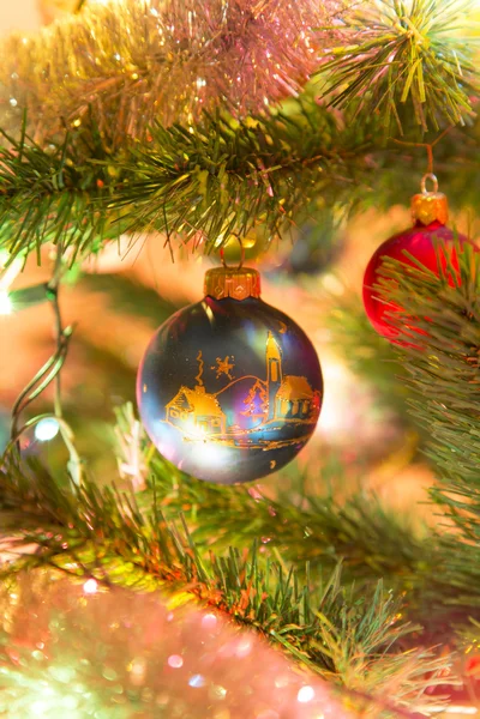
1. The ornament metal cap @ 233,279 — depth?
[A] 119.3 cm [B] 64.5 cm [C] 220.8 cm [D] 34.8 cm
[D]
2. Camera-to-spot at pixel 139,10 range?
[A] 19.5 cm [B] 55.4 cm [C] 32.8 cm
[C]
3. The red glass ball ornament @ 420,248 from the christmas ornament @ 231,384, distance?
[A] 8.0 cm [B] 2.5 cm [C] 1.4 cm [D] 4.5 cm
[A]
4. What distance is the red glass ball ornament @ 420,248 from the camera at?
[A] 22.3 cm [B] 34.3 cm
[B]
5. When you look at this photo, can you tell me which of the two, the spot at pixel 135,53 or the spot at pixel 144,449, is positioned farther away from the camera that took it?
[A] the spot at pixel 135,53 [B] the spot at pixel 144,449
[B]
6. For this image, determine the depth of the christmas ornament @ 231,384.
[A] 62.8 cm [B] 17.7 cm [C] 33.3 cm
[C]
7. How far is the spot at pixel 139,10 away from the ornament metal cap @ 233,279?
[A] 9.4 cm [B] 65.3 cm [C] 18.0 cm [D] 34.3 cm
[A]
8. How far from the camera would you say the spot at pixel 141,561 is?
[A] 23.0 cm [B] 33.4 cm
[B]
